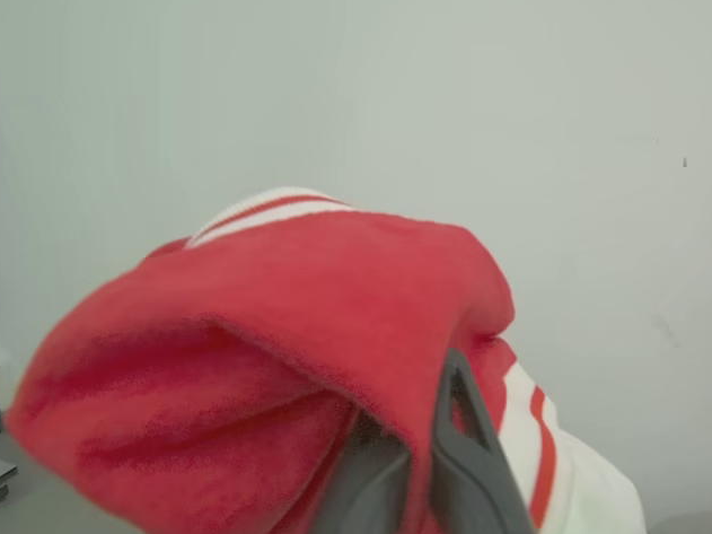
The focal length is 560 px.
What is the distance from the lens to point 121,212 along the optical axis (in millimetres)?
795

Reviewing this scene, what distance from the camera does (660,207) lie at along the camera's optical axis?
1.589 ft

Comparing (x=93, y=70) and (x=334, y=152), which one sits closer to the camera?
(x=334, y=152)

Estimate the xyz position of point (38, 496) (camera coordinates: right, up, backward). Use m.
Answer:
(-0.504, -0.365, -0.906)

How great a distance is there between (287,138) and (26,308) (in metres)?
0.577

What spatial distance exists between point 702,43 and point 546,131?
0.145 metres

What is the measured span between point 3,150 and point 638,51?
2.750 feet

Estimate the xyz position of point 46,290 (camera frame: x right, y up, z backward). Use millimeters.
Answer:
(-470, -39, -911)

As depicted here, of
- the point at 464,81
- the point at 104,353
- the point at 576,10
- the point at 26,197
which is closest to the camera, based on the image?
the point at 104,353

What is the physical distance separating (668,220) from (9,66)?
0.841 meters

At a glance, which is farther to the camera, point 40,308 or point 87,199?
point 40,308

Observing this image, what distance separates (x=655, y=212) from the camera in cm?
48.8

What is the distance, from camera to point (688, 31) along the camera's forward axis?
0.446 metres

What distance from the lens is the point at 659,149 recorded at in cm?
47.5

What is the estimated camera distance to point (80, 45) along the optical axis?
75.0 centimetres

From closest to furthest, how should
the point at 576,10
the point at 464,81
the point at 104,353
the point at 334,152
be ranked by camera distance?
the point at 104,353 < the point at 576,10 < the point at 464,81 < the point at 334,152

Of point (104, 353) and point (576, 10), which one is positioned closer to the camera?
point (104, 353)

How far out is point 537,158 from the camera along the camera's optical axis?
1.729 ft

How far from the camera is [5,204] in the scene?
0.898 meters

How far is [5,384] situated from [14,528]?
0.260 meters

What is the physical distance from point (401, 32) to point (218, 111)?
0.238 meters

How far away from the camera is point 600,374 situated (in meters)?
0.546

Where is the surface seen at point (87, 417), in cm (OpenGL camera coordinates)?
(-4.3, -2.4, -9.2)
